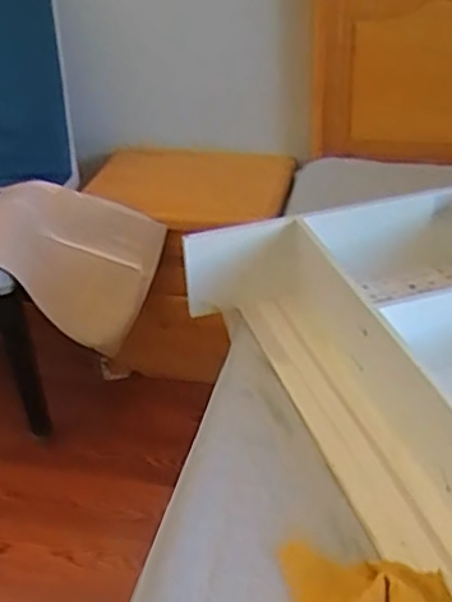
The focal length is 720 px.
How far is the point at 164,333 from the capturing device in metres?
1.718

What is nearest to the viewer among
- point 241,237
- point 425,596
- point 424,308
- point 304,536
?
point 425,596

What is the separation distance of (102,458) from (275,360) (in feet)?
1.987

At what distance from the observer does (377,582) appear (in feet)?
2.303

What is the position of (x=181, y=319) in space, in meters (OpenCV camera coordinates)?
(-0.093, 0.043, 1.539)

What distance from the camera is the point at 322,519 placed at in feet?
2.720

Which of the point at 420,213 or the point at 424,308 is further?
the point at 420,213

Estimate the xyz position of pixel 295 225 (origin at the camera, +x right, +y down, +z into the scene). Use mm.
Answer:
(103, -107, 1080)

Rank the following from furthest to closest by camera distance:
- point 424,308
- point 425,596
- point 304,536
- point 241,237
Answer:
point 241,237
point 424,308
point 304,536
point 425,596

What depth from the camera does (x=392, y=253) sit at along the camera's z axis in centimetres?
128.5

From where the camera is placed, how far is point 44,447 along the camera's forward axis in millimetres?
1584

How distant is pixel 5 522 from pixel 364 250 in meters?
0.872

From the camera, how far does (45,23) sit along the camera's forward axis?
1.517 metres

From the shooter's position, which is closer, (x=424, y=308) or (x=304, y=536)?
(x=304, y=536)

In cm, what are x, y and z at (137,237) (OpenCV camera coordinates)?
(-17.5, -11.9, 146.4)

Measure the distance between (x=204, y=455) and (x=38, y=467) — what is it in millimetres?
691

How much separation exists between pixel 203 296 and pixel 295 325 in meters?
0.170

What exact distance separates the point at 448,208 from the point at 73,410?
38.10 inches

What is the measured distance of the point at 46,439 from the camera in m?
1.591

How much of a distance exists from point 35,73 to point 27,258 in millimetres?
382

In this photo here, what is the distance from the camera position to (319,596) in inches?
28.28

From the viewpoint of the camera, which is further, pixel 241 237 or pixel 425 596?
pixel 241 237

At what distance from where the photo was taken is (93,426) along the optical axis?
64.31 inches
